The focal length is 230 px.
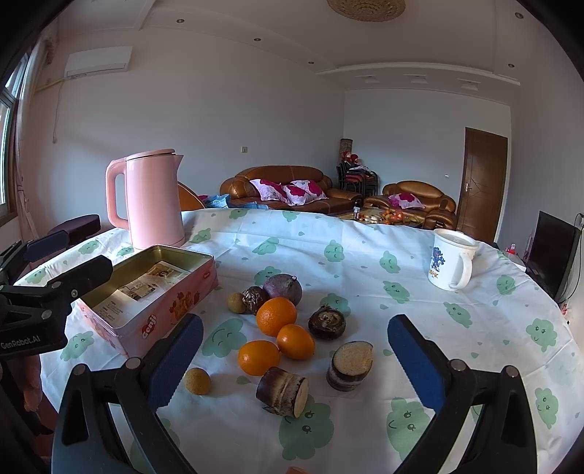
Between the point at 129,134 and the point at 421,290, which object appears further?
the point at 129,134

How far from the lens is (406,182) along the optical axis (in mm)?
3502

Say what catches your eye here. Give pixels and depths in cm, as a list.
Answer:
- pink kettle (152, 199): 39.5 cm
- cloud-print tablecloth (365, 233): 48.6 cm
- purple round fruit (283, 289): 27.3 cm

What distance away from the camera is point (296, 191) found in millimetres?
2860

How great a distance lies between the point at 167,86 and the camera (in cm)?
173.1

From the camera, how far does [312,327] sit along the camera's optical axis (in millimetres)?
244

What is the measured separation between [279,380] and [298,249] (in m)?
0.340

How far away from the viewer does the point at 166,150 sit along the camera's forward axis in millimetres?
387

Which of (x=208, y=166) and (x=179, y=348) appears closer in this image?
(x=179, y=348)

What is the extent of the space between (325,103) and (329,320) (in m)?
4.608

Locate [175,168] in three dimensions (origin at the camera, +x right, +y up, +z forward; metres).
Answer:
(-0.268, 0.187, 0.429)

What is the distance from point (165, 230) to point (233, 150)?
2.676 m

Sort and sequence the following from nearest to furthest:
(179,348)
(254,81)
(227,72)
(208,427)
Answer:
(179,348)
(208,427)
(227,72)
(254,81)

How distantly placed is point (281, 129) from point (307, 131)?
0.611 m

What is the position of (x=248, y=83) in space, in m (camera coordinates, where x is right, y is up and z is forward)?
(-0.659, 2.373, 2.464)

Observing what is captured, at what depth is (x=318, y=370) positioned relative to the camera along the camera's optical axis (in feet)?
0.663

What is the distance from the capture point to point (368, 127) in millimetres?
3953

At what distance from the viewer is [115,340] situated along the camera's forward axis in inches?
6.56
